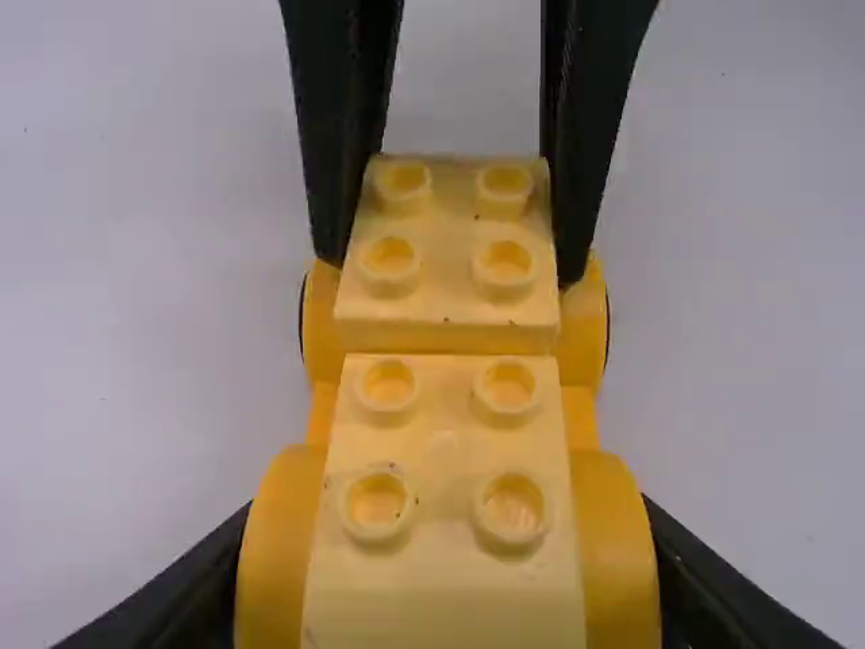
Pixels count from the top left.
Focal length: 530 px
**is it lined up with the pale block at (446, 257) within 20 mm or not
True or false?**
False

